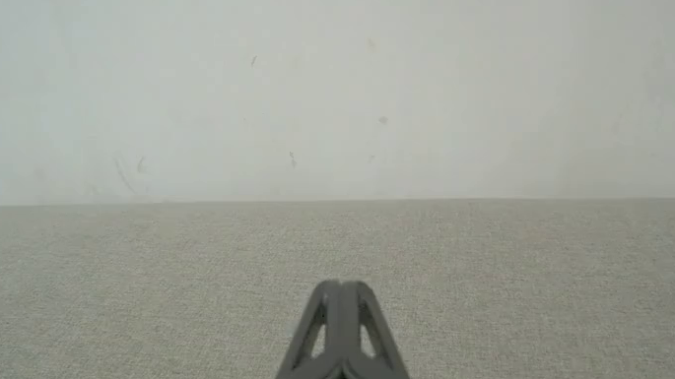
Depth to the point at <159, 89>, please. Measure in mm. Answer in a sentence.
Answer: The depth of the point at <159, 89> is 645 millimeters.
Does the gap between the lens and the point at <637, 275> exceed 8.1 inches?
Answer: yep
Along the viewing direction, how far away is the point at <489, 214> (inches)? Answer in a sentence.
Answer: The camera is separated from the point at <489, 214> by 16.8 inches.
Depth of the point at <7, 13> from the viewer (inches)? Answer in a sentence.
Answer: The estimated depth of the point at <7, 13> from the camera is 25.2 inches.
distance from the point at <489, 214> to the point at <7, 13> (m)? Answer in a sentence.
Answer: The direct distance between the point at <489, 214> and the point at <7, 13> works out to 0.644 meters.
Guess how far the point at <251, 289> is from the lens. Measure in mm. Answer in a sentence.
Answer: Looking through the camera, the point at <251, 289> is about 342 millimeters away.
